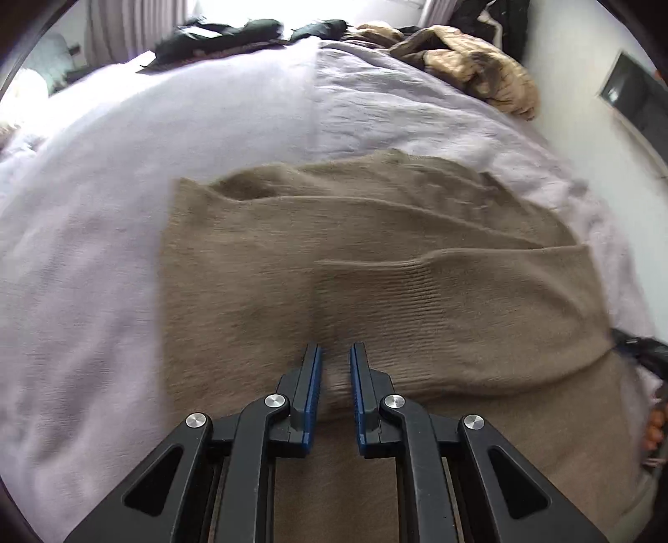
Under 5 centimeters from the camera, the point at [333, 414]? (Y/N) N
Depth reading at the spot located at [375, 287]? A rough figure will do. The camera sees the spot located at [375, 287] at a depth of 14 centimeters.
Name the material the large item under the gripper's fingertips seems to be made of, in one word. Fabric
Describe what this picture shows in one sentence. A black two-fingered gripper with blue-edged tips is held over a partly folded brown sweater on a pale bedspread, with other clothes piled at the far edge.
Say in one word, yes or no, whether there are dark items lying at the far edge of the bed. Yes
The tan knit sweater located at [375, 259]: more than 30 centimeters from the lens or not? (Y/N) N
